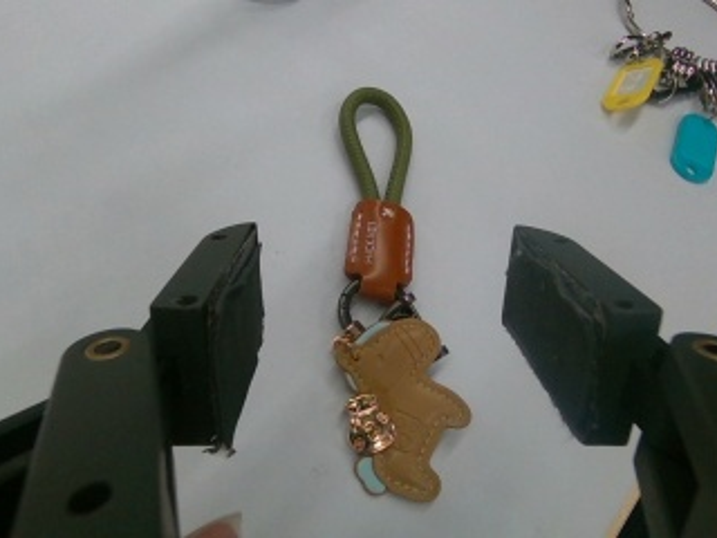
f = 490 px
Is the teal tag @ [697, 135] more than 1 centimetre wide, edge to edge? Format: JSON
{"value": true}
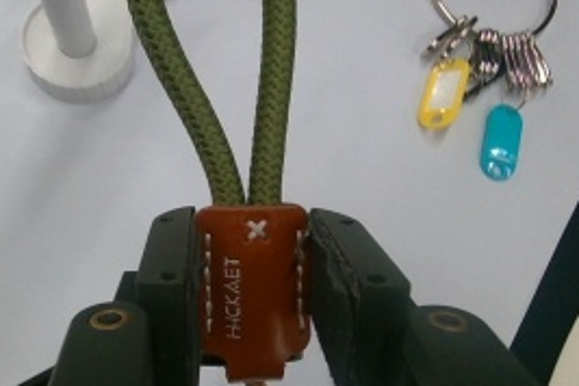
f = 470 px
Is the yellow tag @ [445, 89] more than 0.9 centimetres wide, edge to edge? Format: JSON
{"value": true}
